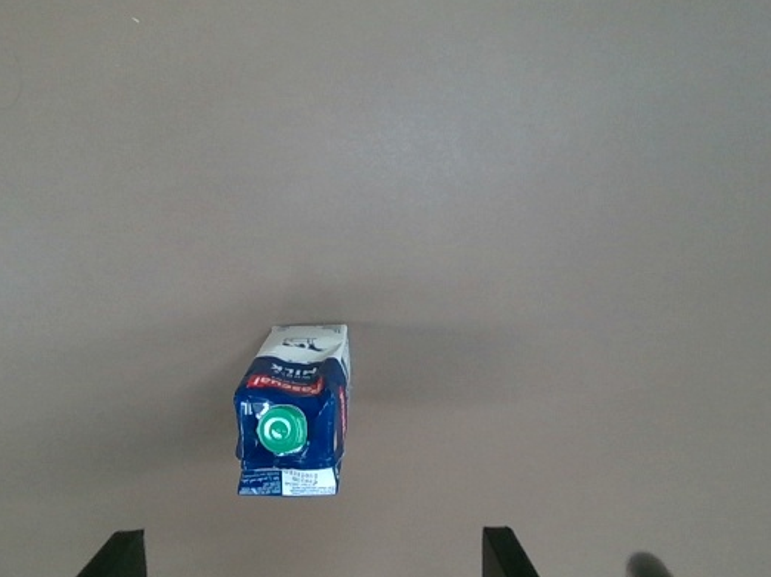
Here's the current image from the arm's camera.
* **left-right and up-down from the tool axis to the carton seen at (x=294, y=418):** left by 25mm, down by 23mm
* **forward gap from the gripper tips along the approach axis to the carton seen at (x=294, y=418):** 213mm
